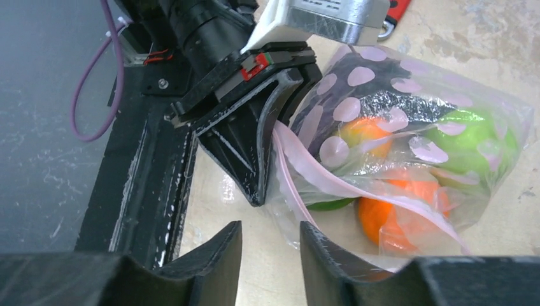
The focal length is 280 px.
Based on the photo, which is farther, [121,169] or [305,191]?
[121,169]

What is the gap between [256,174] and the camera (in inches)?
8.71

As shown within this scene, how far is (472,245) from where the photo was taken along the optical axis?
27.5 cm

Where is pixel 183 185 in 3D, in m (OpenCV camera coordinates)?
(-0.112, 0.036, 0.336)

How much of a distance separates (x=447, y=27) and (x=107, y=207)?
1.614 feet

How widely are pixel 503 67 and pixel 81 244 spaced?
0.550 metres

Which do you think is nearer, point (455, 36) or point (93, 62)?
point (455, 36)

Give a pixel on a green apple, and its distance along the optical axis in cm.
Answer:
(471, 137), 19.6 cm

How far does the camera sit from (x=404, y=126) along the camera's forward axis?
21.3 cm

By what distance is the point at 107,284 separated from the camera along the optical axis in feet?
0.117

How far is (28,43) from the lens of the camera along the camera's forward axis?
1.456 ft

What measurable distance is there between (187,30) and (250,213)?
0.658 ft

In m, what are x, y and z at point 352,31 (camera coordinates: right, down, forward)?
(0.036, -0.059, 0.129)

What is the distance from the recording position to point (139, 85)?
0.388 m

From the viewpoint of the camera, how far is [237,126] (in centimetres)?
20.7

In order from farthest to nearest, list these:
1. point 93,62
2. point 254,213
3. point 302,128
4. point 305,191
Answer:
point 93,62
point 254,213
point 302,128
point 305,191

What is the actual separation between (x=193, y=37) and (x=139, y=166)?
8.60 inches

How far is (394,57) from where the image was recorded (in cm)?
26.2
